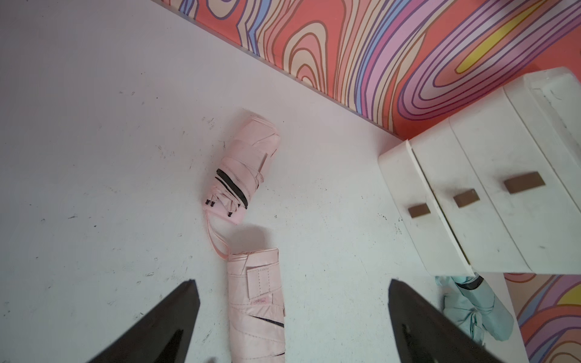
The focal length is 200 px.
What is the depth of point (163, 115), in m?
0.295
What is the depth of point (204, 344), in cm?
23.1
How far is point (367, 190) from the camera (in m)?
0.436
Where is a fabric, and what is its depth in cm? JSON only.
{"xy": [255, 284], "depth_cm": 23.2}
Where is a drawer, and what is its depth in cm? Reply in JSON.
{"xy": [442, 257], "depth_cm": 40.4}
